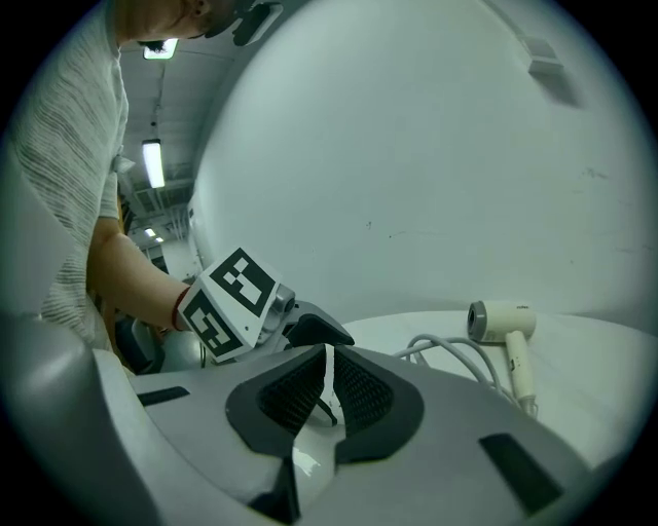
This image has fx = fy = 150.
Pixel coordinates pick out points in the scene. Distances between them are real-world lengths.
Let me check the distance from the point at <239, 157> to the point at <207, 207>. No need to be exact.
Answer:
1033 mm
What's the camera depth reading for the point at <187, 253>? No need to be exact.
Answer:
2730 mm
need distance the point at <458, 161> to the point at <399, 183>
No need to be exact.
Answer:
141 mm
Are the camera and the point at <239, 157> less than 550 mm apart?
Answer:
no
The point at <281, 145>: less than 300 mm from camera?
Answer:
no
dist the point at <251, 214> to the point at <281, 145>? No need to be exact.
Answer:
418 mm
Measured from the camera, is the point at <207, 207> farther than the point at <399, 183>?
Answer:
yes
